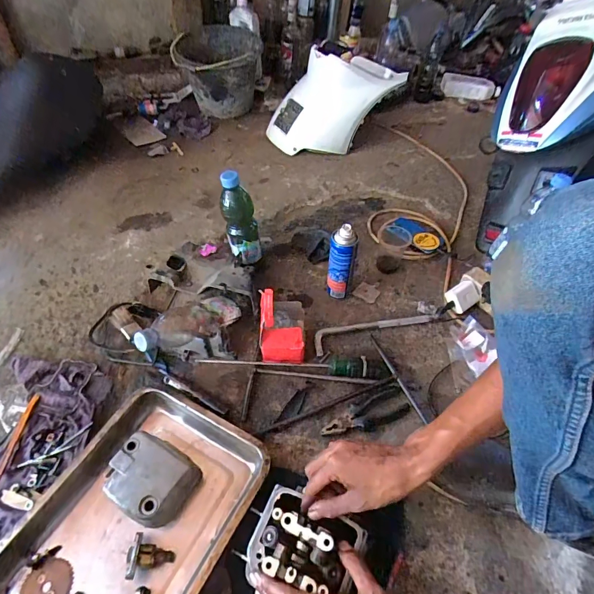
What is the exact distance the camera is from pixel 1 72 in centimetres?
124.8

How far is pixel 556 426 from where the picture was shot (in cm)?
29.2

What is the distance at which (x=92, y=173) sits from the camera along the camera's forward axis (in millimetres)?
1112

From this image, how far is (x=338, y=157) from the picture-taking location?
113.4 centimetres

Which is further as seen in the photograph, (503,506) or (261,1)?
(261,1)

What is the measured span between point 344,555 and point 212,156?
3.511ft

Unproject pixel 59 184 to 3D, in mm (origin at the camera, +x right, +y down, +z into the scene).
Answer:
(-679, -321, 1083)

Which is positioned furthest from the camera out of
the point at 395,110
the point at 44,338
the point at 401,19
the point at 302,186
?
the point at 401,19

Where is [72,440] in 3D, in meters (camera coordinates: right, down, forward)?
(-0.365, 0.234, 0.616)

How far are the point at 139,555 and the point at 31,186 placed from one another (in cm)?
102.3

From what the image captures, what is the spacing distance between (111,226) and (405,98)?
111.2 centimetres

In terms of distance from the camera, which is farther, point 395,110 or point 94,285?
point 395,110

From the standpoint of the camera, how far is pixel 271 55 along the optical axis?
136.2 centimetres

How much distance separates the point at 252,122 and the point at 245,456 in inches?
44.72

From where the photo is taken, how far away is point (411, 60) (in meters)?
1.385

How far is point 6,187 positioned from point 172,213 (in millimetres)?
473

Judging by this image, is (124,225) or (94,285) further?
(124,225)

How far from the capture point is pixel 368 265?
2.916 ft

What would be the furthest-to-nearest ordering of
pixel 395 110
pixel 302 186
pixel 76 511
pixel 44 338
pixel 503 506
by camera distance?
pixel 395 110, pixel 302 186, pixel 44 338, pixel 76 511, pixel 503 506

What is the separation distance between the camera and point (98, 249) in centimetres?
90.6

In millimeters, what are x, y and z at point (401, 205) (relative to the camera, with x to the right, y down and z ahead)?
(280, -247, 1022)

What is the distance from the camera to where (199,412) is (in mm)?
615

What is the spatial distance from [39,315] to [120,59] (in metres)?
0.997
